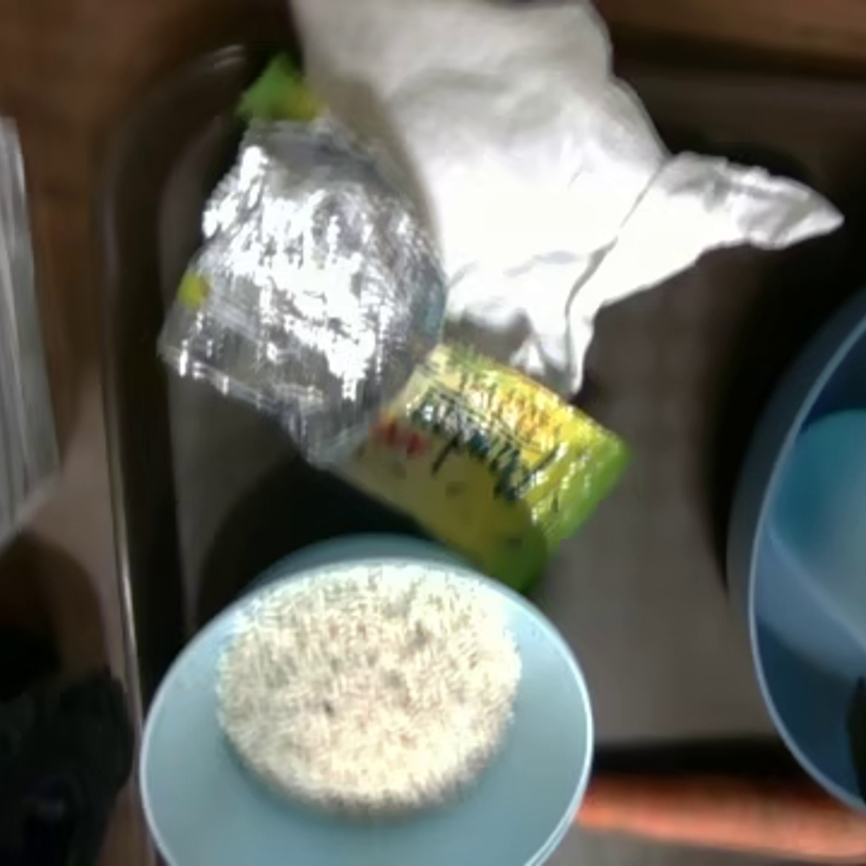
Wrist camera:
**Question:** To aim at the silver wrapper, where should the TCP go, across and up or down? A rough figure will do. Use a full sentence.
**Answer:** Lining up the fingers on the silver wrapper means moving them 5 cm to the left and 1 cm up.

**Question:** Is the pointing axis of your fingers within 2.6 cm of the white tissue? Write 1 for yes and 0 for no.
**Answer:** 0

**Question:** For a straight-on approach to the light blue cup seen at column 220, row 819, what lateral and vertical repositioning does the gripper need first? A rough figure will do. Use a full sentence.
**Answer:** Depth aside, aligning with the light blue cup seen at column 220, row 819 needs a move of 8 cm to the left and 13 cm down.

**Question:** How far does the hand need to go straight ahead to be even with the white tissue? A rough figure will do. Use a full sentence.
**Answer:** Along the gripper's pointing direction, the white tissue lies ahead of the fingertips by 14 cm.

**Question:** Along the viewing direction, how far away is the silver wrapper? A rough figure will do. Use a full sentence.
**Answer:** The silver wrapper lies at roughly 21 cm from the camera.

